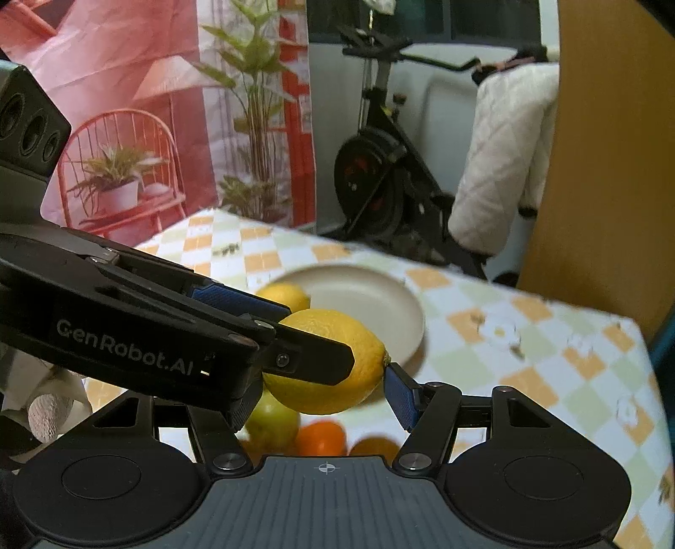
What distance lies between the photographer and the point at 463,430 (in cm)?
23.9

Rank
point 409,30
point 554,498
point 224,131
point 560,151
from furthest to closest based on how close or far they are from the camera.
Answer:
point 409,30, point 224,131, point 560,151, point 554,498

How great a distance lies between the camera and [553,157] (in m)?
0.383

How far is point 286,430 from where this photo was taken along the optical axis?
0.225m

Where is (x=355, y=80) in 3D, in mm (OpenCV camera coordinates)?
(166, -1089, 1322)

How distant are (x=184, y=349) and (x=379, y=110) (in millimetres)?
1257

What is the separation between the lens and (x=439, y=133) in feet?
3.880

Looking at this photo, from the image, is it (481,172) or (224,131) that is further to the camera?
(224,131)

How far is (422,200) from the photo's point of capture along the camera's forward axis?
849mm

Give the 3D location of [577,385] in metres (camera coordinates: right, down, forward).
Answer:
(0.282, 0.100, 0.254)

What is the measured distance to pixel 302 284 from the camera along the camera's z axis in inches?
15.90

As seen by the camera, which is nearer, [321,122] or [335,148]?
[321,122]

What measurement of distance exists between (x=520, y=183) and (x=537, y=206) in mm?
72

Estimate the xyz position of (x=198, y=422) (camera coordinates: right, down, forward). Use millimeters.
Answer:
(-32, 33, 72)

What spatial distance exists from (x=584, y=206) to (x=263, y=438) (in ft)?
1.813

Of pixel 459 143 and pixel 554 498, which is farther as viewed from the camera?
pixel 459 143

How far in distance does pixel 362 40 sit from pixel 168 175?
87.1 centimetres

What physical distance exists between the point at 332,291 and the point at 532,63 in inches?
29.14

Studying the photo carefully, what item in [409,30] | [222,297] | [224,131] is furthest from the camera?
[409,30]

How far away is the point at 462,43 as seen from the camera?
85.4 centimetres

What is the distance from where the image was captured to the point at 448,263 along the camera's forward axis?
1.323 metres

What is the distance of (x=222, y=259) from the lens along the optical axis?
497 mm

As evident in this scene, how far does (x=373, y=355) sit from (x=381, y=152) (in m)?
1.153
